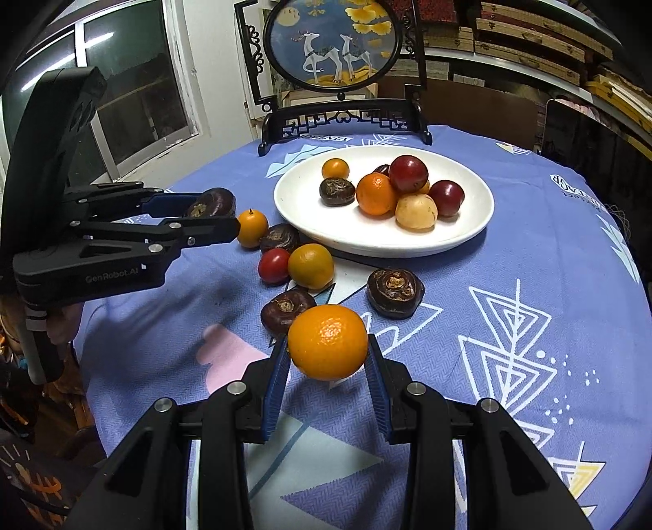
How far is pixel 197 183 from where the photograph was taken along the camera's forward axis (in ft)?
1.43

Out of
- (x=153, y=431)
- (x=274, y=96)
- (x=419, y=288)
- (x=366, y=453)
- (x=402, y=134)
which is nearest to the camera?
(x=153, y=431)

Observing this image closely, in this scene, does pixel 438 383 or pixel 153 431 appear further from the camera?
pixel 438 383

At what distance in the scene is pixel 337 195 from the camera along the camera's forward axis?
27.1cm

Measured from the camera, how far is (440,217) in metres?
0.25

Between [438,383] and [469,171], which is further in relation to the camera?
[469,171]

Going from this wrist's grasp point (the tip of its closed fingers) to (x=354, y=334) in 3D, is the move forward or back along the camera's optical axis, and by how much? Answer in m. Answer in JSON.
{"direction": "back", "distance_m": 0.026}

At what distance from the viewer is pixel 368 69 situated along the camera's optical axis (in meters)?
0.41

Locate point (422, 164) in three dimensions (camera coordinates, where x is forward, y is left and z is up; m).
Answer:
(0.209, -0.089, 0.107)

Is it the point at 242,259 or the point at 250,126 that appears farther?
the point at 250,126

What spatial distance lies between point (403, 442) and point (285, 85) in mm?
1849

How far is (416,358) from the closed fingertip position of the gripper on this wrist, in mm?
67

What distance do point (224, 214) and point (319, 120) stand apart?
1.610 ft

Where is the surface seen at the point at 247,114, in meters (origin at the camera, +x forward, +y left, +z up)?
(1.260, 0.501, 1.013)

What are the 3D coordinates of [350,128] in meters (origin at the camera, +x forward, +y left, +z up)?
(0.527, -0.055, 0.359)

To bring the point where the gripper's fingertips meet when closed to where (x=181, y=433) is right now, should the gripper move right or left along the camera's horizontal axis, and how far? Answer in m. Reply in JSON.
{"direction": "left", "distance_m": 0.048}

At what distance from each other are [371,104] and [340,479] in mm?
634

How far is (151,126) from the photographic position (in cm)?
93.3

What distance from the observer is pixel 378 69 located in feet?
1.32

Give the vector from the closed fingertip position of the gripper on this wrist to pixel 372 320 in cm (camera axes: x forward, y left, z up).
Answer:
(5.3, -3.2, 0.5)

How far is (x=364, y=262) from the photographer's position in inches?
8.83

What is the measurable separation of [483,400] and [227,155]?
666 millimetres

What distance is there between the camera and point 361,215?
0.27 meters

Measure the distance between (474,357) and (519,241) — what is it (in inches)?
6.39

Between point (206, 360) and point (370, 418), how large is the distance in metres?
0.13

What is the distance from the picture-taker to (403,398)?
72 mm

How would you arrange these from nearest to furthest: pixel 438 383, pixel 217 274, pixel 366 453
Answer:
1. pixel 366 453
2. pixel 438 383
3. pixel 217 274
